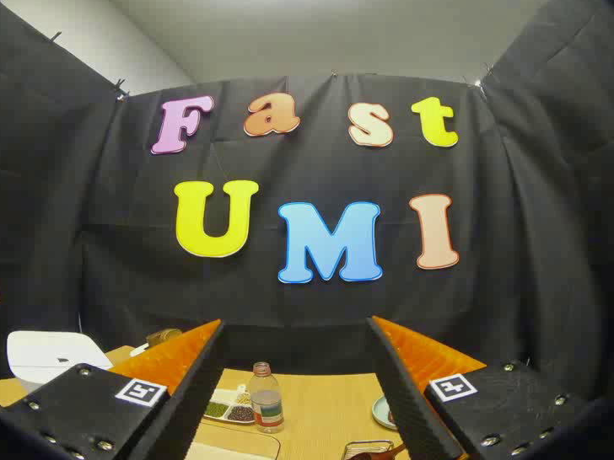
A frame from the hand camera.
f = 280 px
(1) How far does the camera sit from the spot at 347,144 (centimetres)?
Solution: In camera coordinates, the spot at 347,144 has a depth of 102 centimetres.
(2) What is the true 3D distance from the spot at 347,144 to the spot at 385,24 (centimetres)?
Solution: The distance separating the spot at 347,144 and the spot at 385,24 is roughly 178 centimetres.
(3) please estimate depth for the spot at 470,179
[centimetres]
Solution: The range from the camera to the spot at 470,179 is 94 centimetres.
(4) Please report the distance between the lens and the spot at 168,28. [centimetres]
Solution: In this image, the depth of the spot at 168,28 is roughly 155 centimetres.
(5) Find the distance between the spot at 213,115 and the camera. [centimetres]
Solution: In this image, the depth of the spot at 213,115 is roughly 105 centimetres.
